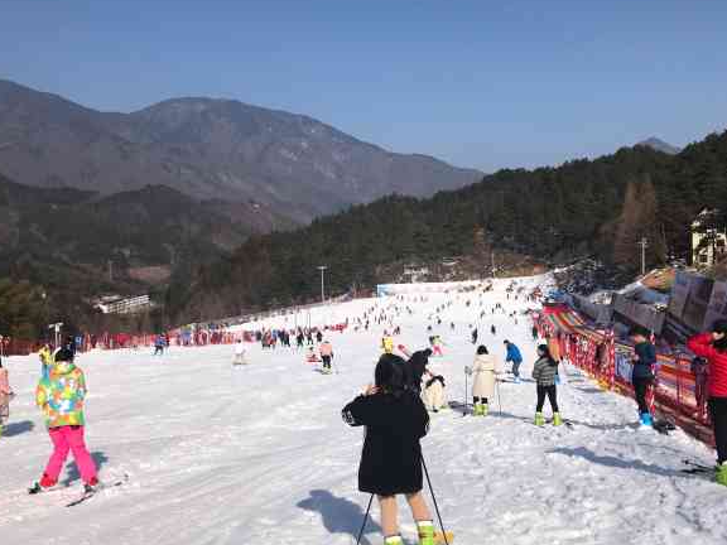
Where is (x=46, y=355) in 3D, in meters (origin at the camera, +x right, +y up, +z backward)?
(-8.85, -2.31, -21.51)

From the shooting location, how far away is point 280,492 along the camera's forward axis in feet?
26.8

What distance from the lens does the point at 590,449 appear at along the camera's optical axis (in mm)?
9392

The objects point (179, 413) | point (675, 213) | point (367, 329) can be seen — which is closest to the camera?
point (179, 413)

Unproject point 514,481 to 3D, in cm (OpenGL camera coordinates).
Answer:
(157, -218, -785)

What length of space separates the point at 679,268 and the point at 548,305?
37.7 feet

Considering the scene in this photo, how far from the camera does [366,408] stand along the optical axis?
5.20 metres

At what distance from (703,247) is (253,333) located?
43.1m

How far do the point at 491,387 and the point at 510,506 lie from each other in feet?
23.9

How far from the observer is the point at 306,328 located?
65.0 m

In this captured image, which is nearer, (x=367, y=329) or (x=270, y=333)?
(x=270, y=333)

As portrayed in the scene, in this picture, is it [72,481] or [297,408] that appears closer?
[72,481]

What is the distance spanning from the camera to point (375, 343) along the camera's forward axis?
45599 mm

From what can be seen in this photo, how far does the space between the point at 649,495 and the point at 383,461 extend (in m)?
2.91

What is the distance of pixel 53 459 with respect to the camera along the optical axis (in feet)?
27.2

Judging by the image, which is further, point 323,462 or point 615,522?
point 323,462

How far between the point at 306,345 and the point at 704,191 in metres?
44.6

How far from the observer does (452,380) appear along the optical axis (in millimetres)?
22346

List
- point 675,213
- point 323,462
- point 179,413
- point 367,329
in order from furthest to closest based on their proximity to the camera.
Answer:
point 675,213, point 367,329, point 179,413, point 323,462

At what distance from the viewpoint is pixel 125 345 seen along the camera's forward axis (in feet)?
154

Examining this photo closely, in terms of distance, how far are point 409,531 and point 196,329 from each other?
6788 cm

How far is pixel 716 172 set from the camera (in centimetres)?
7142

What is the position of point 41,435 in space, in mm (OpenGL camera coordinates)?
(-5242, -2661, -12545)
